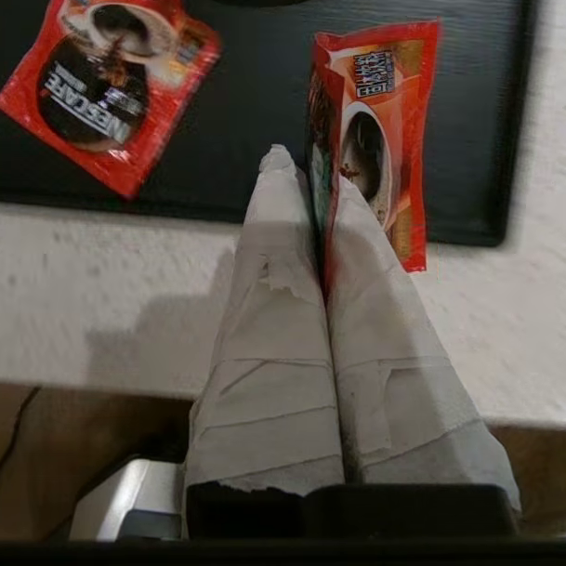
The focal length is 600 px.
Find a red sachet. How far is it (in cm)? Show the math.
Location: (120, 58)
Edges: (44, 21), (185, 104)
Apparent size = sqrt((185 - 44)**2 + (104 - 21)**2) = 164 px
Physical size ~ 6.0 cm
Distance from the camera = focal length * physical size / apparent size = 600 * 6.0 / 164 = 22.0 cm
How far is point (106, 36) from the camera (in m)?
0.213
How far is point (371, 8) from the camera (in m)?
0.210
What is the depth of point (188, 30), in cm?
21.1
